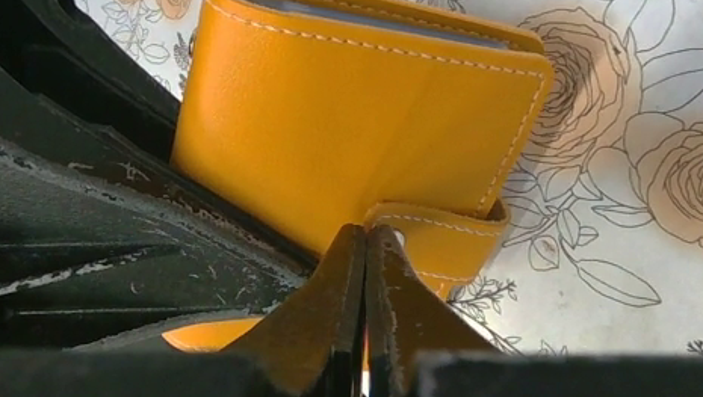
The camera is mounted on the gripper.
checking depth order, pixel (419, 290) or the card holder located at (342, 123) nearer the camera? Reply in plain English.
Looking at pixel (419, 290) and the card holder located at (342, 123), the camera sits closer to pixel (419, 290).

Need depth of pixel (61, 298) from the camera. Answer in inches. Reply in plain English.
Pixel (61, 298) sits 6.0 in from the camera.

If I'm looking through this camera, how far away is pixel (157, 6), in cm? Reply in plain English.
The depth of pixel (157, 6) is 27.7 cm.

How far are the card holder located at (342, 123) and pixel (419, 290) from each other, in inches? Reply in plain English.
In the real scene, the card holder located at (342, 123) and pixel (419, 290) are separated by 1.8 in, point to point.

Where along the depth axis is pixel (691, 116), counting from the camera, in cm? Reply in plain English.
The z-distance from the camera to pixel (691, 116) is 13.9 cm.

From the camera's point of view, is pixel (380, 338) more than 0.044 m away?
Yep

